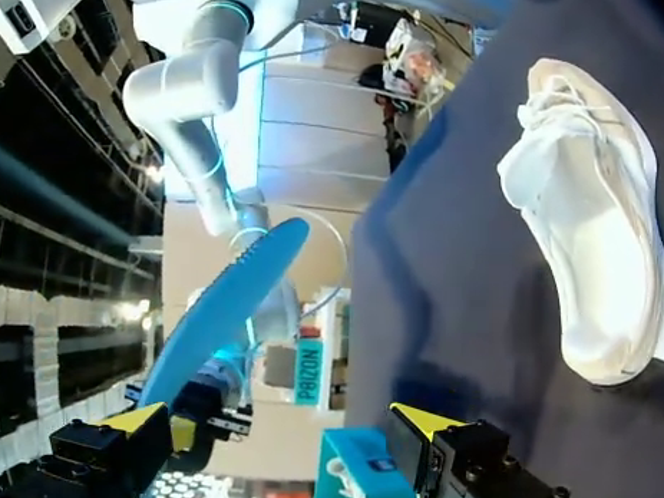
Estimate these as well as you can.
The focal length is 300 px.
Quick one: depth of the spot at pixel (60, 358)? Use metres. 3.48
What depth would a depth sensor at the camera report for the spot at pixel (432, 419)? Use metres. 0.08
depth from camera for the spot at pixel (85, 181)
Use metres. 4.11
